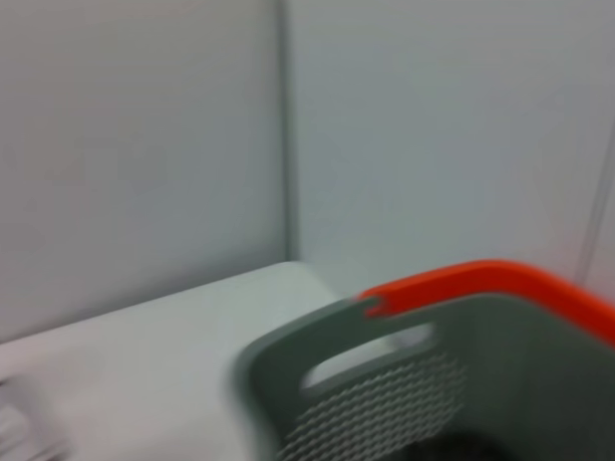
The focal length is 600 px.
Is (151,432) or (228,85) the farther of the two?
(228,85)

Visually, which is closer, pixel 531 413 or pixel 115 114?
pixel 531 413

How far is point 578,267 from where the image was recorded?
0.416 metres

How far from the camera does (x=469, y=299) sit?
0.439 meters

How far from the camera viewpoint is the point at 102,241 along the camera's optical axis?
65.9 centimetres

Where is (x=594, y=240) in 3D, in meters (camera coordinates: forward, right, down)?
(0.400, 0.190, 0.007)

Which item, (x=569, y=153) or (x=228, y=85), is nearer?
(x=569, y=153)

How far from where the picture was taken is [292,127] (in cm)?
68.5

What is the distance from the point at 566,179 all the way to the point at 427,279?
113mm

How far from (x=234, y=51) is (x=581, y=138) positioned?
37.6cm

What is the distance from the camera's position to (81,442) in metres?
0.535

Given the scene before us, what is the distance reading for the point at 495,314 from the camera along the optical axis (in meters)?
0.443

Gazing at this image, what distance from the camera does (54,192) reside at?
606 millimetres

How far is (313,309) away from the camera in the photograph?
695 mm

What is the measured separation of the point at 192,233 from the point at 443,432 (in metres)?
0.368

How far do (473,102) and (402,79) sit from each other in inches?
3.13

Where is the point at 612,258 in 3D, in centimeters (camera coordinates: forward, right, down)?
(39.3, 19.8, 1.8)
